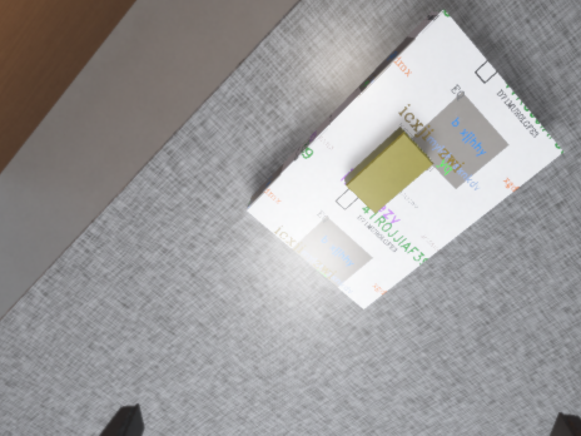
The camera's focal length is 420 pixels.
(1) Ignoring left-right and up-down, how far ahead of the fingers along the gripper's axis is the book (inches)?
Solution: 10.3 inches
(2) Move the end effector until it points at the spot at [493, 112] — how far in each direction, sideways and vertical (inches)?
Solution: right by 5.2 inches, up by 0.5 inches
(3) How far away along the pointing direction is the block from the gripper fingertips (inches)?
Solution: 9.6 inches
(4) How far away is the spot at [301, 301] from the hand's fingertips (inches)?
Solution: 14.0 inches
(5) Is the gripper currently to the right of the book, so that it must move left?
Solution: no
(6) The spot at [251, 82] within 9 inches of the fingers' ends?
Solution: no
